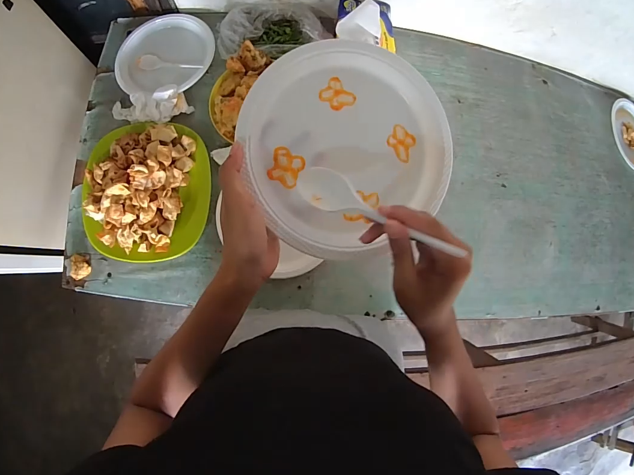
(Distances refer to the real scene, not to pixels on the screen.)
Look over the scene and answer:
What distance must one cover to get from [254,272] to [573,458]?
90.17 inches

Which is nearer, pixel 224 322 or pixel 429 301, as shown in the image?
pixel 429 301

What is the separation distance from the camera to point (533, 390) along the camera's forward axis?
0.918 meters

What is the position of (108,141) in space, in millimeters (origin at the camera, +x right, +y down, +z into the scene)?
(-386, -177, 592)

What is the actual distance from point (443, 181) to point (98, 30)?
861 mm

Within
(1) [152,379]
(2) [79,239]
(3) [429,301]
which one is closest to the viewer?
(3) [429,301]

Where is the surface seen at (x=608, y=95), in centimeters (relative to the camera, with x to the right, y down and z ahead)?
(79.9, -37.2, 71.0)

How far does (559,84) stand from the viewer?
0.719m

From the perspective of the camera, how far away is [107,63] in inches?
23.87

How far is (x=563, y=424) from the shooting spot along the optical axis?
91.9 cm

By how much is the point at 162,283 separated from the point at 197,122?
0.301m

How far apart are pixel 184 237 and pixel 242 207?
14.02 inches

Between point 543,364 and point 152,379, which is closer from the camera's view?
point 152,379

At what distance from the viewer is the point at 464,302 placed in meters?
0.655

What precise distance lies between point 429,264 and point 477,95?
578 mm

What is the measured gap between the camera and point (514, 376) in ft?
3.013

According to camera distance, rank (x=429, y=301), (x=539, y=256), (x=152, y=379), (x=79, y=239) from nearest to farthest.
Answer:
(x=429, y=301) → (x=152, y=379) → (x=79, y=239) → (x=539, y=256)

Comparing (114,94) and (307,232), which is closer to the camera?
(307,232)

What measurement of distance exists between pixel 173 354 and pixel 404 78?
13.78 inches

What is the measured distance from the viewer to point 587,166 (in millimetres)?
716

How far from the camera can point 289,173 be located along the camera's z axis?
339mm

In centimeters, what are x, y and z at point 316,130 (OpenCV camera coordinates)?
(0.0, -10.2, 34.1)

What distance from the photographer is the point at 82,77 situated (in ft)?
2.255
